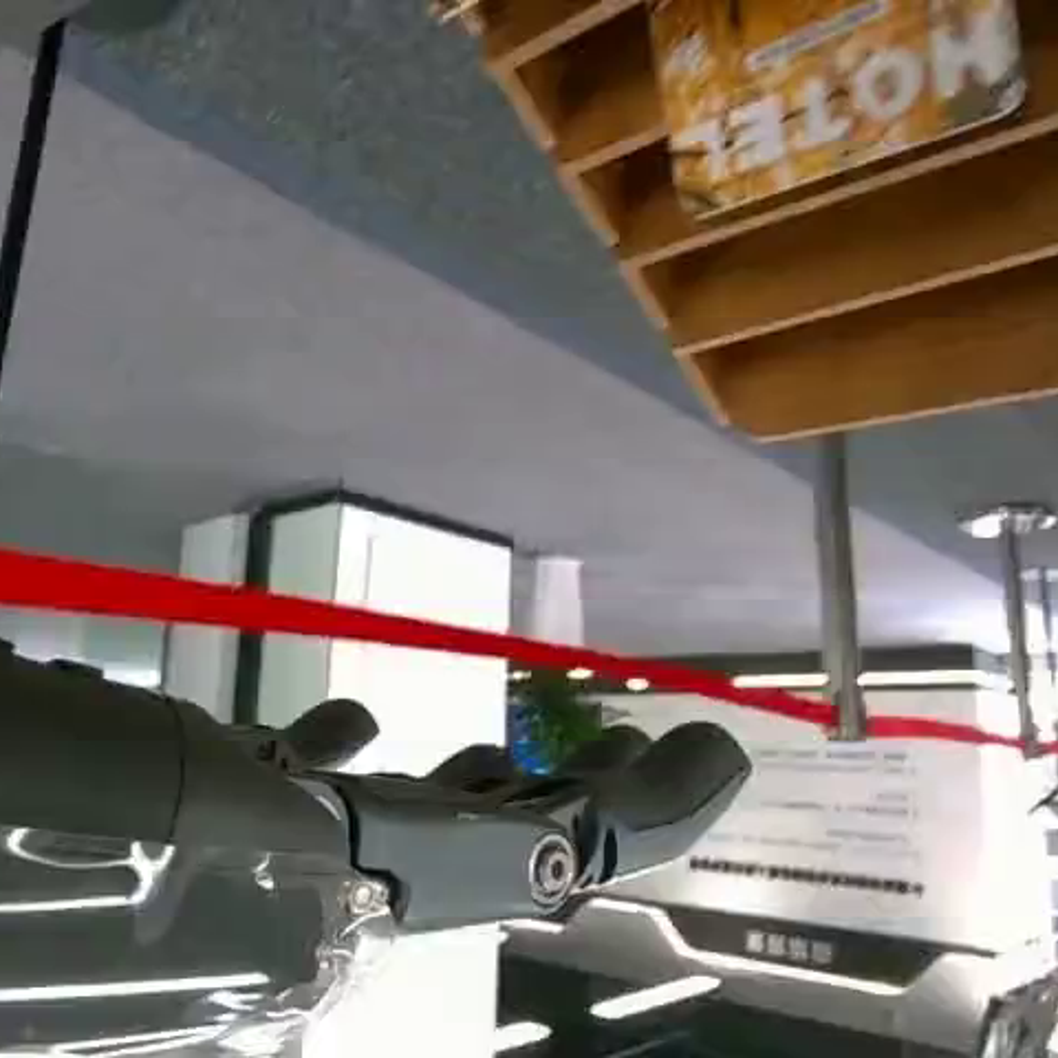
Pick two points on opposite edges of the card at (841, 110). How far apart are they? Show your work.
True span ≈ 5.5 cm
Opposite edges: (662, 110), (1015, 110)
Apparent span = 1015 - 662 = 353 px
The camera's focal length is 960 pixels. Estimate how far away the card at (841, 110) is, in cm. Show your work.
Distance = focal length × true span / apparent span = 960 × 5.5 / 353 = 15.0 cm
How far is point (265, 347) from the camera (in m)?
2.225
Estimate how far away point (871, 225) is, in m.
0.185
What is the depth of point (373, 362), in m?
2.288
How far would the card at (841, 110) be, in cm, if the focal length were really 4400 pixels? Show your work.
Distance = focal length × true span / apparent span = 4400 × 5.5 / 353 = 68.6 cm
